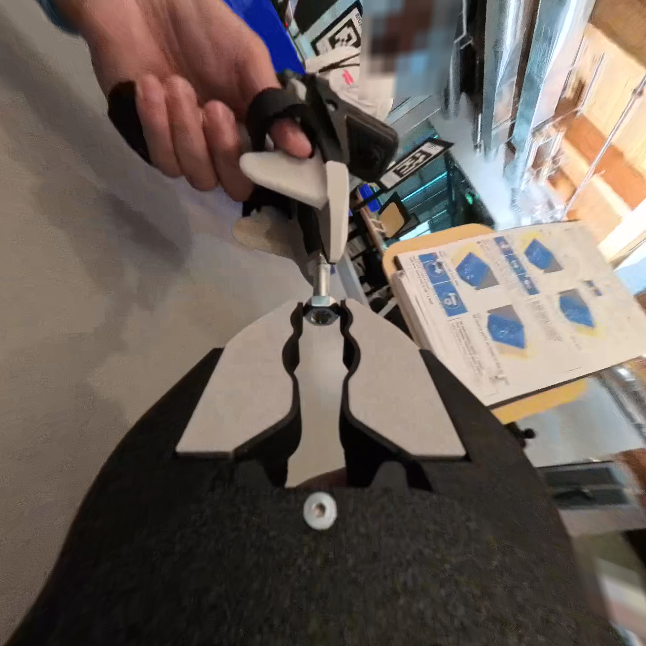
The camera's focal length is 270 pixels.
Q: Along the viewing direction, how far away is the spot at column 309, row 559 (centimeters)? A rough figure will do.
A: Depth: 4cm.
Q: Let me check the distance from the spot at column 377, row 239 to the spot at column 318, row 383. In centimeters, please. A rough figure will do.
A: Straight line: 257cm.
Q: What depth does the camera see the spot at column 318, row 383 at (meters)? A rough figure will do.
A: Maybe 0.34m.
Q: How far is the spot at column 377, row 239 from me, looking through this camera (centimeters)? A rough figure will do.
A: Approximately 268cm.
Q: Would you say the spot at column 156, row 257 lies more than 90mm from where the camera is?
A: Yep.
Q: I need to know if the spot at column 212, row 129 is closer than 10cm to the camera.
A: Nope.
